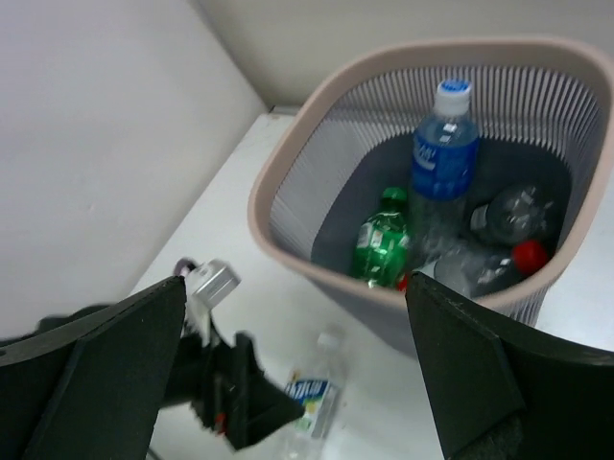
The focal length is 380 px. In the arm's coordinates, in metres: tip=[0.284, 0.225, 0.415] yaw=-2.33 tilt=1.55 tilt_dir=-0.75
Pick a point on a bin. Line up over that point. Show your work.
Bin: pixel (542, 88)
Where the gripper would land: (444, 443)
Gap right in the image ≈ 0.166 m
Gap up in the image ≈ 0.207 m
Image right, in the arm's axes = (cos(yaw), sin(yaw)) = (cos(-2.33), sin(-2.33)) = (-0.688, -0.725)
Image up, in the arm's axes = (-sin(yaw), cos(yaw)) = (0.725, -0.688)
Move = gap right × image right + gap up × image up = 0.166 × (-0.688, -0.725) + 0.207 × (0.725, -0.688) = (0.036, -0.263) m
Target = tip + move = (0.284, 0.225) + (0.036, -0.263) = (0.320, -0.038) m
Distance to move = √(0.036² + (-0.263)²) = 0.265 m
Lined up before the move (within 0.02 m)? 0.265 ≥ 0.02, so no
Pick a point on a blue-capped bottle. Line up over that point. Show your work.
Blue-capped bottle: pixel (446, 138)
Where the gripper would land: (444, 443)
Gap right in the image ≈ 0.087 m
Gap up in the image ≈ 0.225 m
Image right, in the arm's axes = (cos(yaw), sin(yaw)) = (cos(-2.33), sin(-2.33)) = (-0.688, -0.725)
Image up, in the arm's axes = (-sin(yaw), cos(yaw)) = (0.725, -0.688)
Move = gap right × image right + gap up × image up = 0.087 × (-0.688, -0.725) + 0.225 × (0.725, -0.688) = (0.103, -0.218) m
Target = tip + move = (0.284, 0.225) + (0.103, -0.218) = (0.387, 0.007) m
Distance to move = √(0.103² + (-0.218)²) = 0.241 m
Lined up before the move (within 0.02 m)? 0.241 ≥ 0.02, so no
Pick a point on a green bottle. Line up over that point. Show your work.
Green bottle: pixel (380, 253)
Where the gripper would land: (444, 443)
Gap right in the image ≈ -0.013 m
Gap up in the image ≈ 0.178 m
Image right, in the arm's axes = (cos(yaw), sin(yaw)) = (cos(-2.33), sin(-2.33)) = (-0.688, -0.725)
Image up, in the arm's axes = (-sin(yaw), cos(yaw)) = (0.725, -0.688)
Move = gap right × image right + gap up × image up = -0.013 × (-0.688, -0.725) + 0.178 × (0.725, -0.688) = (0.138, -0.113) m
Target = tip + move = (0.284, 0.225) + (0.138, -0.113) = (0.422, 0.112) m
Distance to move = √(0.138² + (-0.113)²) = 0.178 m
Lined up before the move (within 0.02 m)? 0.178 ≥ 0.02, so no
